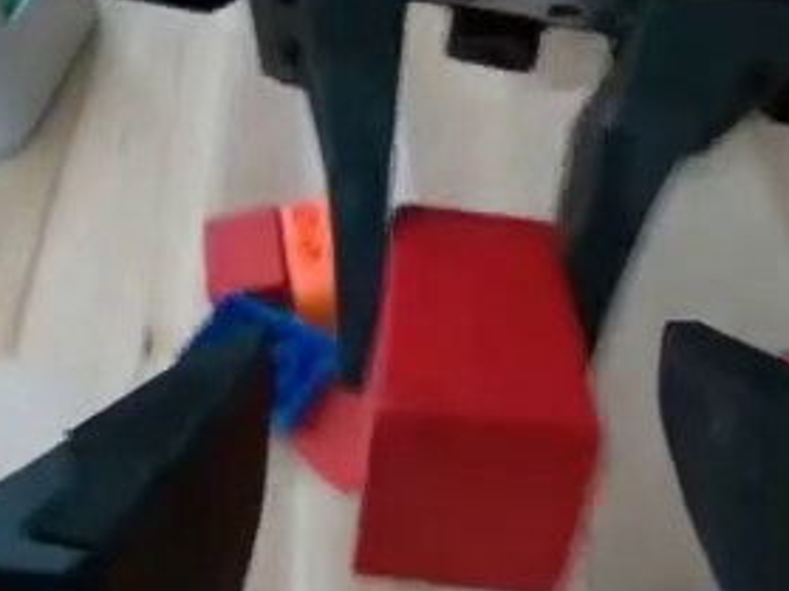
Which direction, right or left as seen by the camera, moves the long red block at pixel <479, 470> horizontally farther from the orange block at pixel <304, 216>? right
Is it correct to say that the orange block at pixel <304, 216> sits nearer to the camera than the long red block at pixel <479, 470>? no
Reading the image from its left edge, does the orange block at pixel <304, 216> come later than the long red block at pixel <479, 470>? no
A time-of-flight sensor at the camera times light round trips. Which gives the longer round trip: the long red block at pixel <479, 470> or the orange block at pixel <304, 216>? the orange block
